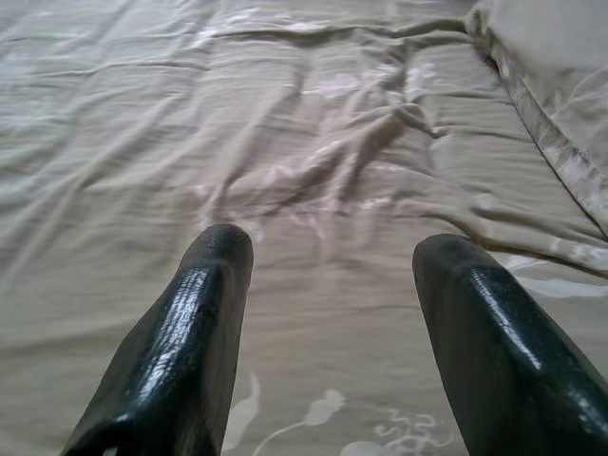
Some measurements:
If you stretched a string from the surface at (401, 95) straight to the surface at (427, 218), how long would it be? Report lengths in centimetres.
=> 21.4 cm
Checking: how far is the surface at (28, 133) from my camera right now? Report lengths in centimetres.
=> 42.7 cm
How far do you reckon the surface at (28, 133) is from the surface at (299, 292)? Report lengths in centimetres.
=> 36.3 cm
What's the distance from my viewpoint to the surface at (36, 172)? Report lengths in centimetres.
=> 38.9 cm
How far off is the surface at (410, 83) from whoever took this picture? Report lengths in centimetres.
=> 53.4 cm
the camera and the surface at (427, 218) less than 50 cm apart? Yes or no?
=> Yes
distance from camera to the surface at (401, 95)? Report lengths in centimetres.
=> 50.8 cm
